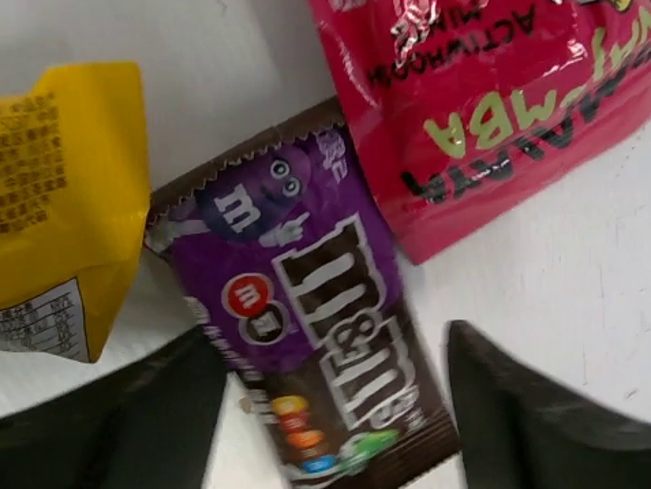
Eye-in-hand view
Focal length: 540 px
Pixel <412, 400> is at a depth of 135 mm.
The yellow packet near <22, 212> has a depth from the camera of 93 mm.
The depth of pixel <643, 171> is 162 mm.
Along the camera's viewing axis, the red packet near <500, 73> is 105 mm out.
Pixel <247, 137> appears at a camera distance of 131 mm.
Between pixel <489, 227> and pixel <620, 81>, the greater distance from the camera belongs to pixel <489, 227>.
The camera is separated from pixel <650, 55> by 114 mm.
